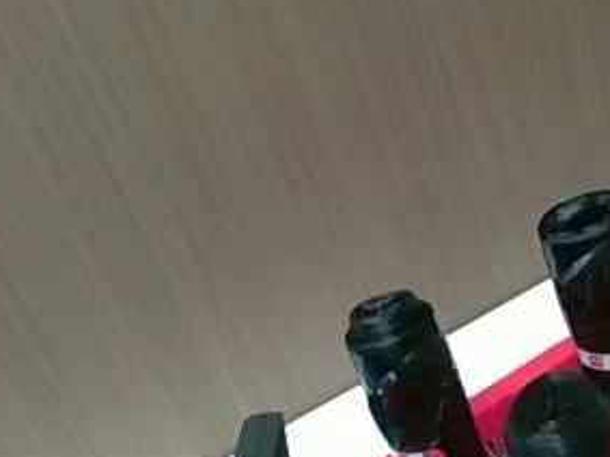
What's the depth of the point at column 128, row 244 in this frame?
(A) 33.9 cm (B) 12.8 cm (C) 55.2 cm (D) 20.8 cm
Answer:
(C) 55.2 cm
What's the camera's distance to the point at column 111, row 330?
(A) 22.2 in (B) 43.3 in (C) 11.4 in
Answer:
(A) 22.2 in
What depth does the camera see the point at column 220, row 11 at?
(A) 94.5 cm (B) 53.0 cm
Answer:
(B) 53.0 cm
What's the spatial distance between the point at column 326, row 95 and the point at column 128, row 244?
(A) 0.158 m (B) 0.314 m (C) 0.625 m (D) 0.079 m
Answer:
(A) 0.158 m
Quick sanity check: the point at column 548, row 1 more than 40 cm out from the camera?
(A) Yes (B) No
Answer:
(A) Yes
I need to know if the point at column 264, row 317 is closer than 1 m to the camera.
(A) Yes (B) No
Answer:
(A) Yes
